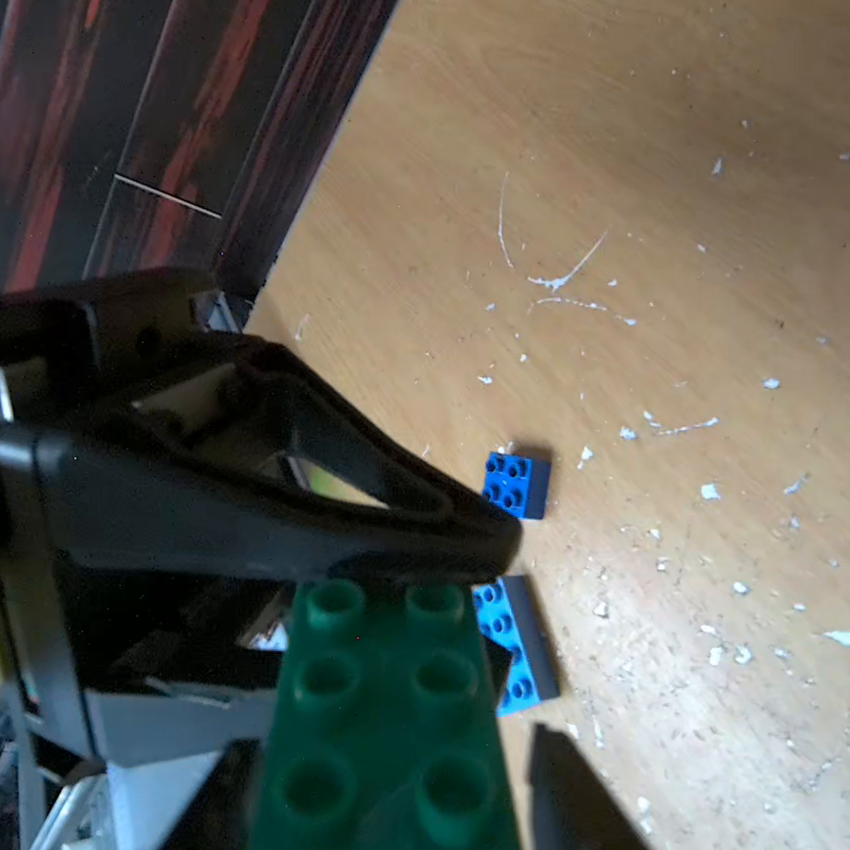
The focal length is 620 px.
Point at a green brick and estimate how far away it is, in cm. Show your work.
Location: (376, 829)
Edges: (256, 777), (507, 777)
Apparent size = 507 - 256 = 251 px
Real size ~ 3.1 cm
Distance from the camera = focal length * real size / apparent size = 620 * 3.1 / 251 = 7.7 cm
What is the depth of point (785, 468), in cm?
26.5
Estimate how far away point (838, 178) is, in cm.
26.5
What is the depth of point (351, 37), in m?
0.595
